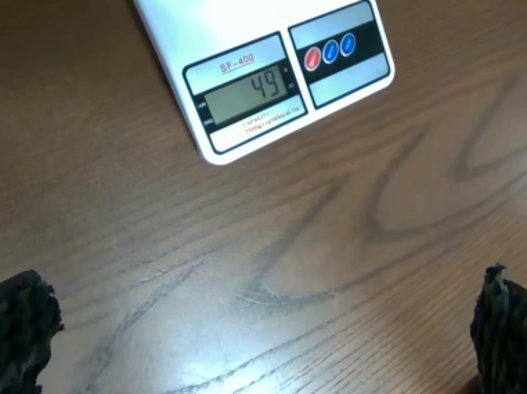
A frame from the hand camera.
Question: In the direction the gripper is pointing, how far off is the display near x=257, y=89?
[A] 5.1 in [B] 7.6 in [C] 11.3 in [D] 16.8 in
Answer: [B]

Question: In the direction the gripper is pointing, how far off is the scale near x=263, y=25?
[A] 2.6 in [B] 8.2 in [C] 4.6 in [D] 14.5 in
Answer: [B]

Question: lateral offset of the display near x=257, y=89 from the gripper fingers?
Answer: Left by 0.3 in.

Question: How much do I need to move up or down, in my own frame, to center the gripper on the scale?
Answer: Up by 0.7 in.

